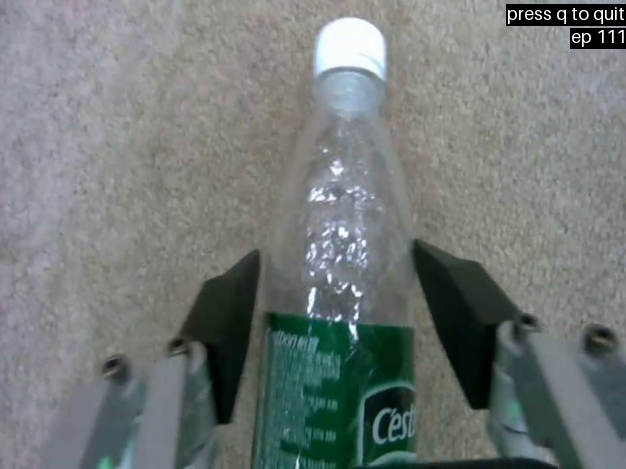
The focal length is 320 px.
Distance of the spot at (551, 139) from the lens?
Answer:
about 16.3 cm
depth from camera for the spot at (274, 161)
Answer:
about 16.7 cm
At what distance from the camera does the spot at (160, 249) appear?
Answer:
about 16.5 cm
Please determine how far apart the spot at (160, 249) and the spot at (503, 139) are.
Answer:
about 18.2 cm
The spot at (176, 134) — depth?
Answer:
about 17.1 cm
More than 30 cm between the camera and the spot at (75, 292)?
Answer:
no
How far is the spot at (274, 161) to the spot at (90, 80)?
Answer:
about 10.9 cm
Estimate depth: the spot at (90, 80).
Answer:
about 17.6 cm
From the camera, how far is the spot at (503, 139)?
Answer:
about 16.4 cm
